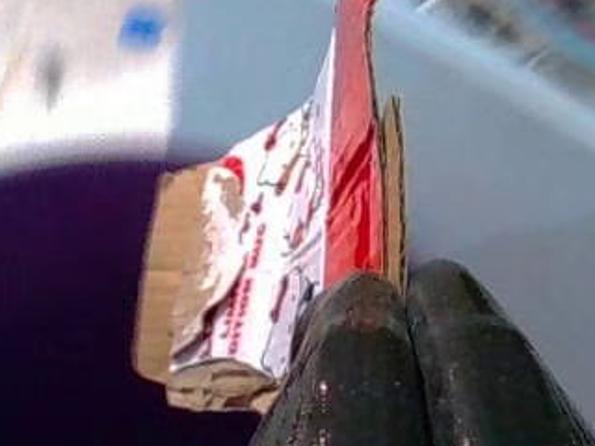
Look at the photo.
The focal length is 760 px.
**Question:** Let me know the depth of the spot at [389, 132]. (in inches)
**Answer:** 5 in

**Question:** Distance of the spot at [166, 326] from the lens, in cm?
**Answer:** 19 cm

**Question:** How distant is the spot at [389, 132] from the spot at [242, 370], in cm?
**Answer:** 7 cm

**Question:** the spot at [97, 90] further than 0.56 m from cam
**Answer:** yes

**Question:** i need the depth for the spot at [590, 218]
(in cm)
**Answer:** 29 cm

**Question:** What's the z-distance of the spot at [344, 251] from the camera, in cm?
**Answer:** 11 cm

